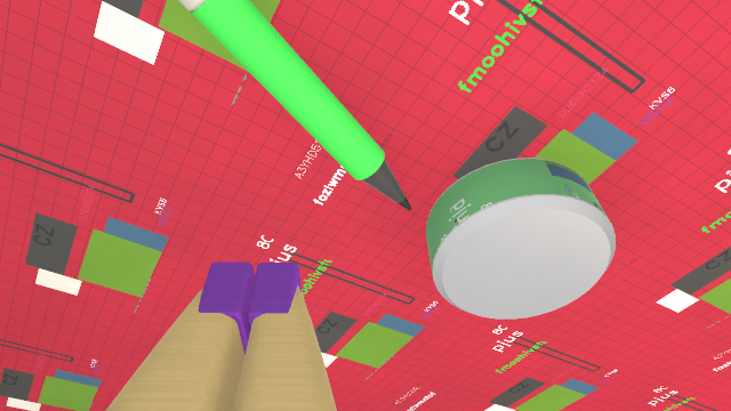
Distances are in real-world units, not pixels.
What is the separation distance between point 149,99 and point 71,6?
4.2 cm

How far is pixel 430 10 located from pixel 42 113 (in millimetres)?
166

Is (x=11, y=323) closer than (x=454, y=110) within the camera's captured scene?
No

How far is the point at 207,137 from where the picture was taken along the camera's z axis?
212 mm

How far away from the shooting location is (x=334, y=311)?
0.30 meters

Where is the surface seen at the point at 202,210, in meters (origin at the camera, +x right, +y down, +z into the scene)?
(-0.082, 0.003, 0.240)

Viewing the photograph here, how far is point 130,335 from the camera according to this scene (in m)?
0.31

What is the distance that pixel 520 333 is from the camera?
0.32 meters

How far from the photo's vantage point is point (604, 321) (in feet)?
1.02

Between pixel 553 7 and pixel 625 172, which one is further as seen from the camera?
pixel 625 172

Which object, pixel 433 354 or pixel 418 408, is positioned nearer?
pixel 433 354

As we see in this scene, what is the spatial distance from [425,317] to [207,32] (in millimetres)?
210

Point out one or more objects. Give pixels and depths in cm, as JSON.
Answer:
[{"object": "marker", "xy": [297, 89], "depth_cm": 17.9}, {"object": "can", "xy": [517, 239], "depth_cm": 20.9}]

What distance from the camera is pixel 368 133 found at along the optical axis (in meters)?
0.21

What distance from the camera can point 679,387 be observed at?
1.227 feet

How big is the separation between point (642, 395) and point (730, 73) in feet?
0.94

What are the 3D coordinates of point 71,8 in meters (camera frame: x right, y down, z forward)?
(-0.107, -0.072, 0.174)

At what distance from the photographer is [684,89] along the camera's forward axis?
20.2 cm
